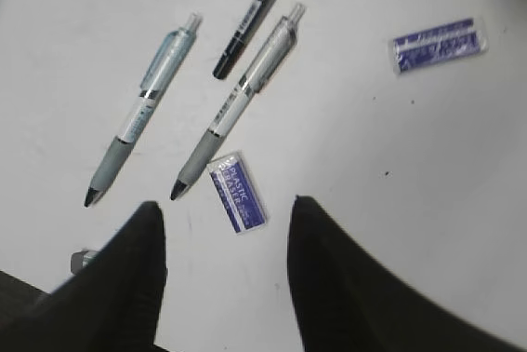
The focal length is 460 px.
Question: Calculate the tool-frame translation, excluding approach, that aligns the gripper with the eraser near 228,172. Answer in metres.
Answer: right: 0.003 / down: 0.060

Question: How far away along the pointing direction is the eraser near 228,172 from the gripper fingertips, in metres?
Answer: 0.144

